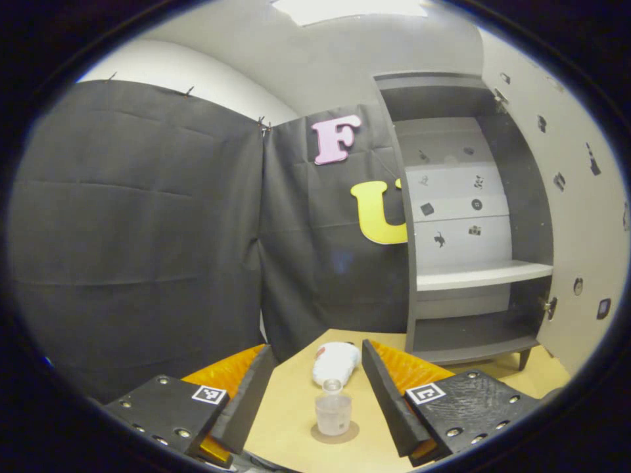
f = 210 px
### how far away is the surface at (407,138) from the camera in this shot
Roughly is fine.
68 cm.

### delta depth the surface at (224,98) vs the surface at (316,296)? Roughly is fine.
42 cm more distance.

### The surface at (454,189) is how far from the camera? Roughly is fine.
I'd say 60 cm.

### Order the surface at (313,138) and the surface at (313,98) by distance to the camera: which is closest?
The surface at (313,138), it seems.

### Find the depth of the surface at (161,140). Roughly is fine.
71 cm from the camera.

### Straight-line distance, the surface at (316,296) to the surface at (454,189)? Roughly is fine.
About 80 cm apart.

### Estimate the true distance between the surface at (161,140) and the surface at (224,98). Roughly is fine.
Estimated: 115 cm.

